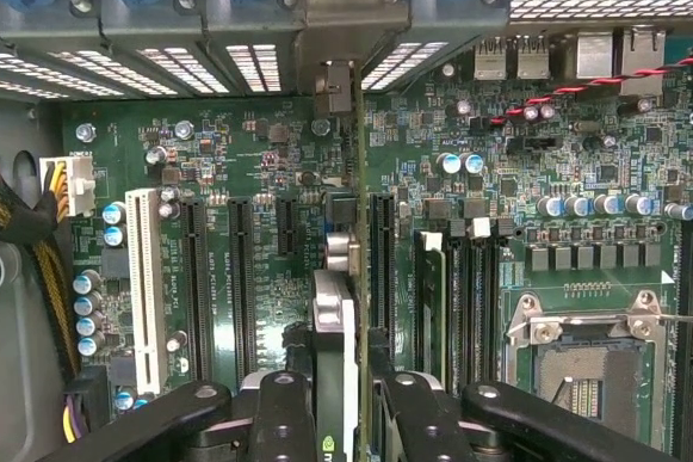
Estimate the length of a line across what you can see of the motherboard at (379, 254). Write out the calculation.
True size: about 27.4 cm
Edge pixels: (73, 246), (679, 262)
Size in pixels = sqrt((679 - 73)^2 + (262 - 246)^2) = 606 px
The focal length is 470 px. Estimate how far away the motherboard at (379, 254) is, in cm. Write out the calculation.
Distance from the camera = focal length * true size / size in pixels = 470 * 27.4 / 606 = 21.3 cm
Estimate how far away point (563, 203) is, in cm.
20.8
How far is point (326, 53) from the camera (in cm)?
11.6
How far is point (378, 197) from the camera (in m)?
0.200
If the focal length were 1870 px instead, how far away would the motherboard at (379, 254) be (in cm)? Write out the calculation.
Distance from the camera = focal length * true size / size in pixels = 1870 * 27.4 / 606 = 84.6 cm
